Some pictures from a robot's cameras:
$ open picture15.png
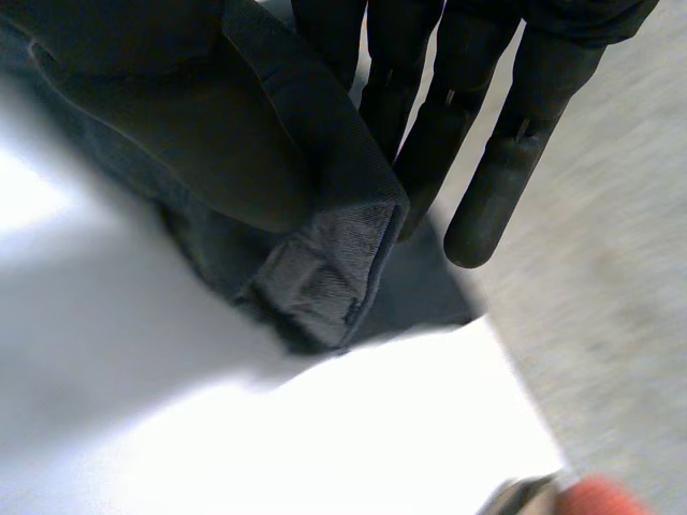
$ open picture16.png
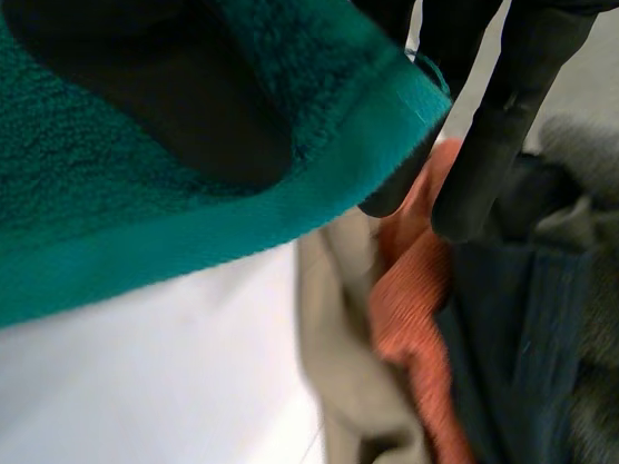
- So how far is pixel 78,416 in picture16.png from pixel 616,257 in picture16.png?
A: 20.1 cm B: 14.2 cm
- A
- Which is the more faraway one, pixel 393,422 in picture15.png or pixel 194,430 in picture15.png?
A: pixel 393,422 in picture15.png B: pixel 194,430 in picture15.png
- A
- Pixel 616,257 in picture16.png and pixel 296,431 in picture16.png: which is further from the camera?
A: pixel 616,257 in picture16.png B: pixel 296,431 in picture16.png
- B
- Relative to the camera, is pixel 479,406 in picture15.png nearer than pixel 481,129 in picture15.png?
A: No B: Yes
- B
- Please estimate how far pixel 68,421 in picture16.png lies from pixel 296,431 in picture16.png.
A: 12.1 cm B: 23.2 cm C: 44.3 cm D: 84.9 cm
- A
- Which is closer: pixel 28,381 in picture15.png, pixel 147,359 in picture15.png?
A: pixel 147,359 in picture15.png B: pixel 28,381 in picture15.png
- B
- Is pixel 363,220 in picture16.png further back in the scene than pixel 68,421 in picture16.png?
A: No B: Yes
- B
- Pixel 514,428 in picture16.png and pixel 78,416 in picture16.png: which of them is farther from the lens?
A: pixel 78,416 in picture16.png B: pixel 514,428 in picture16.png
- B
